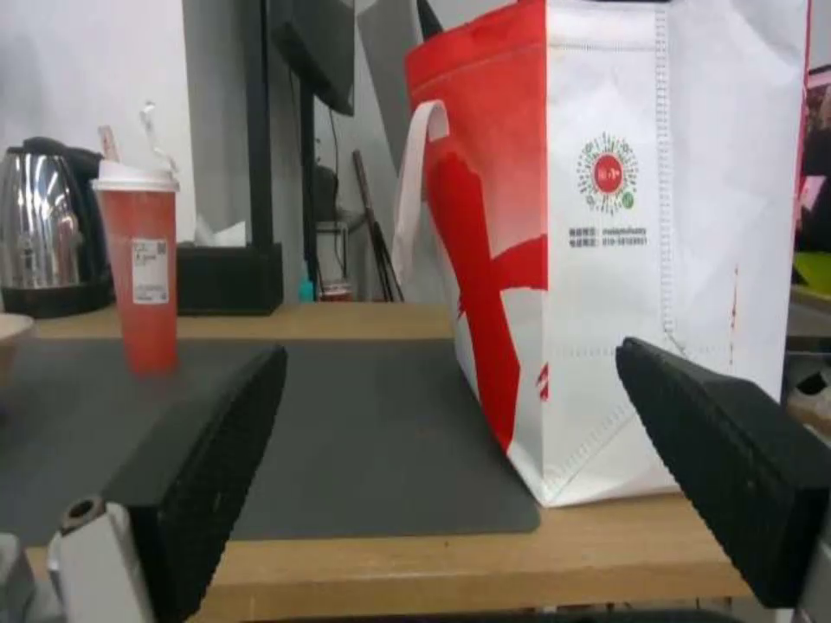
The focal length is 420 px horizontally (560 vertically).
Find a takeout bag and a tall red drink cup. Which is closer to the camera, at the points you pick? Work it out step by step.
Takeout bag: at (640, 260), depth ≈ 29.4 cm
Tall red drink cup: at (138, 268), depth ≈ 50.1 cm
Compare the depths: 29.4 < 50.1
Closer to the camera: takeout bag
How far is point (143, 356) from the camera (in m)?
0.524
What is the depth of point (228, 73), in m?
0.957
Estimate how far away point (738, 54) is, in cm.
29.4
